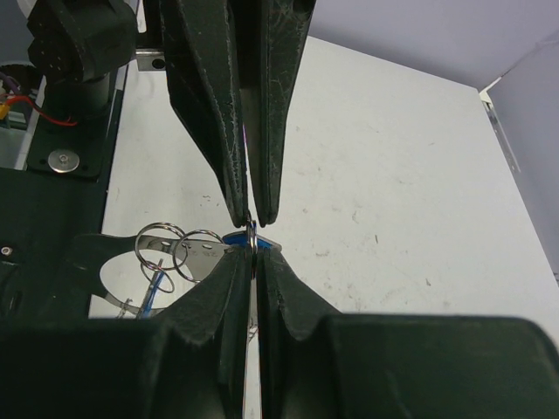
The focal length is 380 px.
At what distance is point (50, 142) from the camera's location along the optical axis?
390mm

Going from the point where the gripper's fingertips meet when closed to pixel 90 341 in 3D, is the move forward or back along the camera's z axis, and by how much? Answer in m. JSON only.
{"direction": "back", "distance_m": 0.117}

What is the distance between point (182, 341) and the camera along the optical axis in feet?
0.137

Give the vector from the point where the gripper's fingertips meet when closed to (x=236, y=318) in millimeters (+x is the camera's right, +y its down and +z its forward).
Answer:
(0, 9, -55)

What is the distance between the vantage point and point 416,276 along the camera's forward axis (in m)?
0.524

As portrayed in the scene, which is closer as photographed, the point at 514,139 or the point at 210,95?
the point at 210,95

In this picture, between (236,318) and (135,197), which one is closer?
(236,318)

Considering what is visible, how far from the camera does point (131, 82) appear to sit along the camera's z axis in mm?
479

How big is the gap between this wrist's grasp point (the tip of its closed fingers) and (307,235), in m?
0.335

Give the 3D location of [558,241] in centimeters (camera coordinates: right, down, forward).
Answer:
(50.0, 5.7, 69.8)

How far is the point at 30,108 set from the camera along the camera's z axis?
1.303ft

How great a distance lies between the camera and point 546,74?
75.3 centimetres

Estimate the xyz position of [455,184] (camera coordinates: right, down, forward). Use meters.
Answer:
(0.299, -0.042, 0.658)

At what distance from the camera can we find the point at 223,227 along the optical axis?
43.7cm

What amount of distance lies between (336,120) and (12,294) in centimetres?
48.4

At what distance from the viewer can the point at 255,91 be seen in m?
0.141

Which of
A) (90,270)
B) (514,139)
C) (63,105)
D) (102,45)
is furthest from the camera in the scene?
(514,139)

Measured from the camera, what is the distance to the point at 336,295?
458 mm

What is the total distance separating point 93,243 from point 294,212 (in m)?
0.239

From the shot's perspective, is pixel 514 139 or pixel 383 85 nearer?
pixel 383 85

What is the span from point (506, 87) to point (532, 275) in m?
0.428

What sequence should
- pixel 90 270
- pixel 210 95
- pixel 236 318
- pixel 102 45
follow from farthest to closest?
pixel 90 270
pixel 102 45
pixel 210 95
pixel 236 318

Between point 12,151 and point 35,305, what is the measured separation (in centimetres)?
16.5

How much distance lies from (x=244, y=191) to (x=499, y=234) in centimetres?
62.9

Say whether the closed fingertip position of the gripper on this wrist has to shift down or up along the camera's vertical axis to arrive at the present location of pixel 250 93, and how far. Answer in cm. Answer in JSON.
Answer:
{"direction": "up", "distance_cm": 6.2}

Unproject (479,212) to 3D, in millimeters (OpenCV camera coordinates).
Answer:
(333, 5, 647)

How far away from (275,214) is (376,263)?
1.273ft
